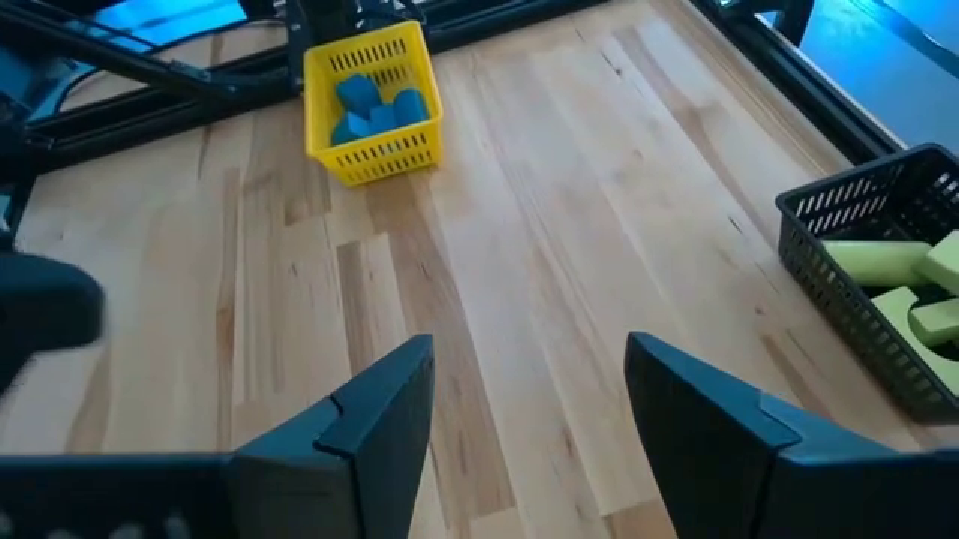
Question: Compared with the spot now at the image centre, does the lime green block seen at 877,262 slip out of the picture later or earlier when the camera turns right?
Answer: later

Question: Hand placement for shoving the lime green block seen at 877,262 away from the gripper: left or right side of it, from the camera's view?
Answer: left

